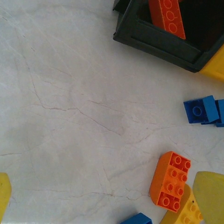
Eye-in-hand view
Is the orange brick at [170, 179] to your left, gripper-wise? No
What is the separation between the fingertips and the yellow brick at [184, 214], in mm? 176
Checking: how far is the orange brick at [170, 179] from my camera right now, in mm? 210
